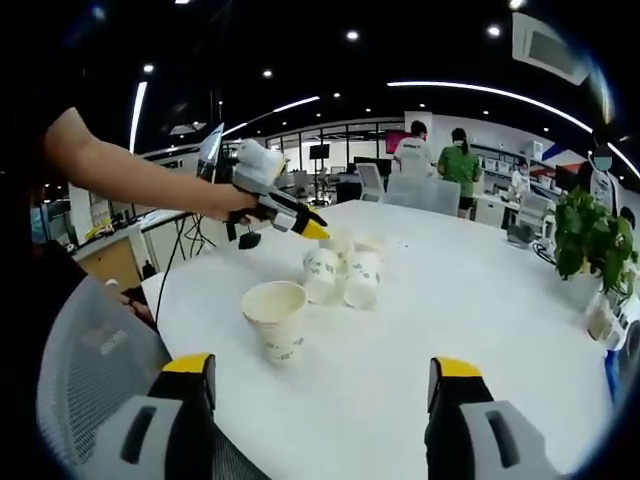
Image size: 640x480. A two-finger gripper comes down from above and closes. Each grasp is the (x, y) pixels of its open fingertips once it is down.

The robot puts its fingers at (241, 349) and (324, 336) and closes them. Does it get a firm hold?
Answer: No

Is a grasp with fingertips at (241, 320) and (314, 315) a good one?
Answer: Yes

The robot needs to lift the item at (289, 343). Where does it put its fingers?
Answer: [[240, 325], [314, 312]]

